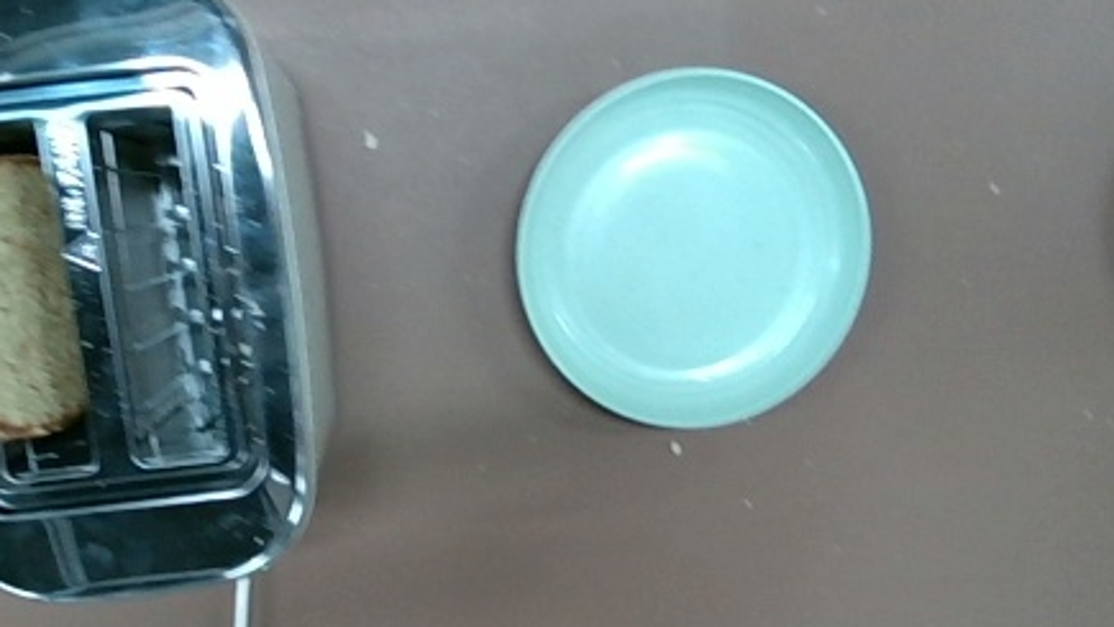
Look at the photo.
<question>Set the gripper width for the pale mint-green plate: how wide is it, in centimetres?</question>
<answer>20.2</answer>
<question>please estimate depth for the pale mint-green plate
Give it in centimetres.</question>
<answer>57.0</answer>
<question>I'd like to know the distance between the toaster at (262, 264) and the pale mint-green plate at (697, 246). Give it in centimetres.</question>
<answer>28.7</answer>
<question>Range to the toaster, in centimetres?</question>
<answer>38.5</answer>
